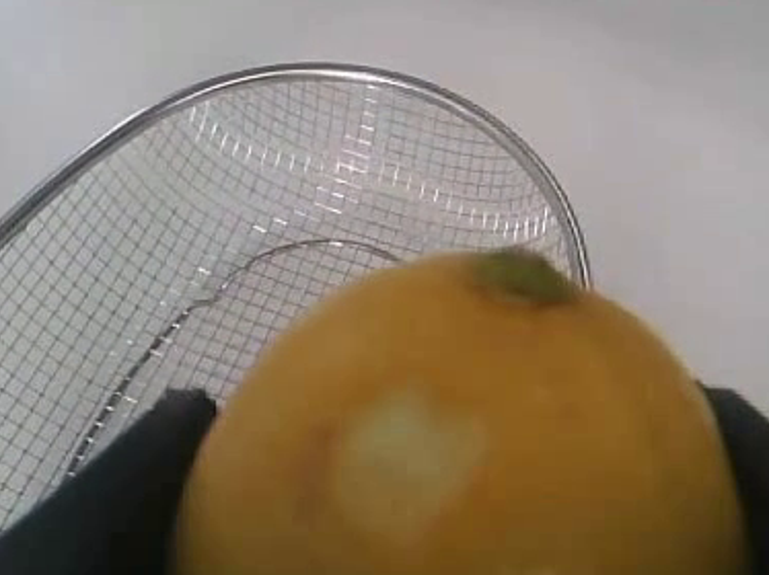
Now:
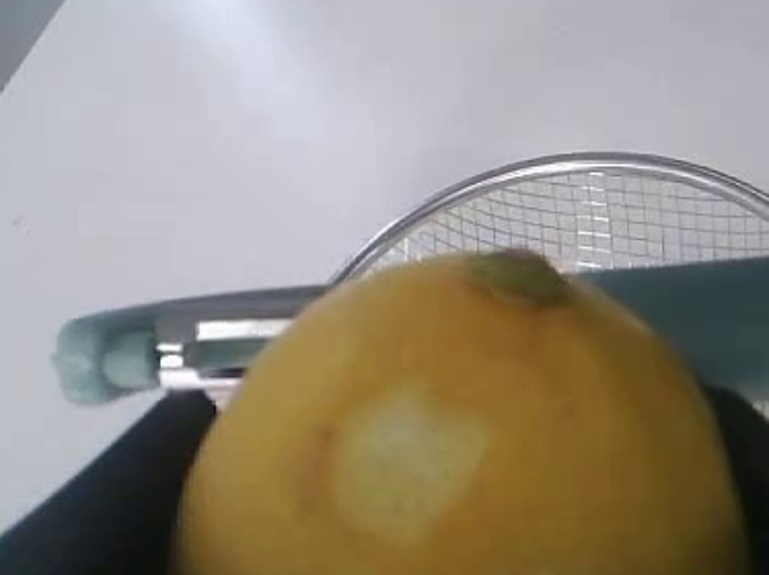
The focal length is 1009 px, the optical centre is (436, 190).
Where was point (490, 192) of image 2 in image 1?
[278, 82]
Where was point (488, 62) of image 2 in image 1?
out of view
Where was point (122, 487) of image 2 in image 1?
on the gripper
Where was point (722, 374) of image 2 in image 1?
moved
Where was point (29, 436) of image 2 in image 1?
out of view
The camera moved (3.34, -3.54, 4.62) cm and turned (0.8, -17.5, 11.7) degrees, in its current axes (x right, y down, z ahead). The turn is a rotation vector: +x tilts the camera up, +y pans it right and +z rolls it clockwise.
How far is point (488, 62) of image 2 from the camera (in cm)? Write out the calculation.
Match in image 1: out of view, so can't triangulate
Estimated depth ~ 47.2 cm
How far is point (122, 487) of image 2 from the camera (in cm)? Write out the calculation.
Match in image 1: it moves with the camera, so can't triangulate
Estimated depth ~ 9.2 cm
